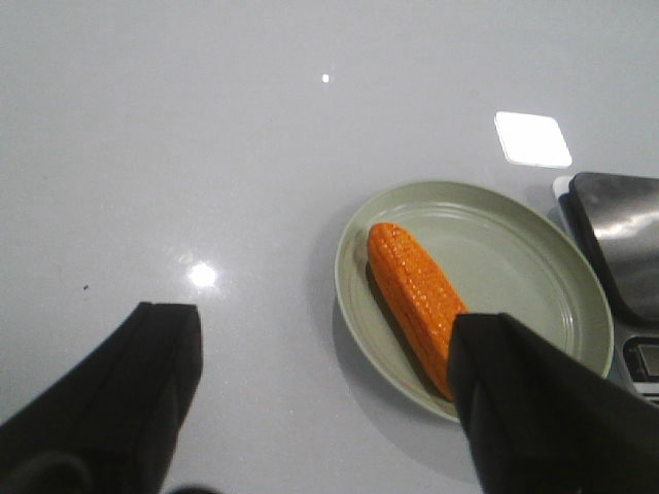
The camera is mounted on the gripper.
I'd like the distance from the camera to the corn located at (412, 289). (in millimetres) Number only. 328
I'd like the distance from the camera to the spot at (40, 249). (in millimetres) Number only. 349
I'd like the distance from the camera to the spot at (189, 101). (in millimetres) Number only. 461
